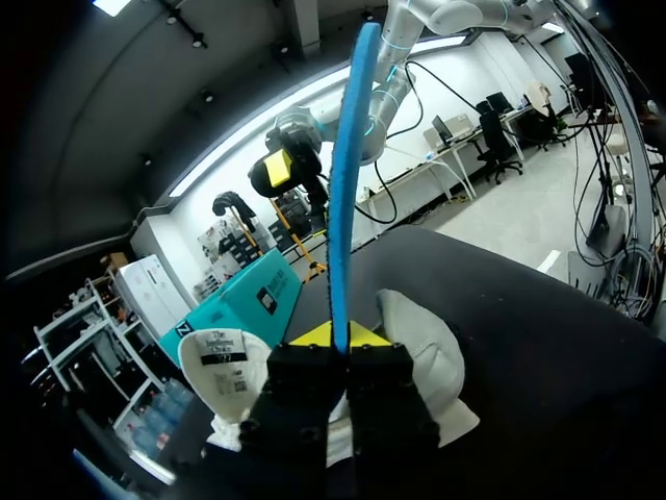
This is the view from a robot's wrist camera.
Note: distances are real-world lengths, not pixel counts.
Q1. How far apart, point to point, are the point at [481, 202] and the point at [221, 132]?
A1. 3.73 m

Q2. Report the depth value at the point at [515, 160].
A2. 2.16 m

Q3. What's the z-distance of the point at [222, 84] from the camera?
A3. 2.29 m

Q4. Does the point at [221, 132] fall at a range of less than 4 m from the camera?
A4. yes

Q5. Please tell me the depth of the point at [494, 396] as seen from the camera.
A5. 0.11 m

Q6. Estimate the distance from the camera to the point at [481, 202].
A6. 2.27 m

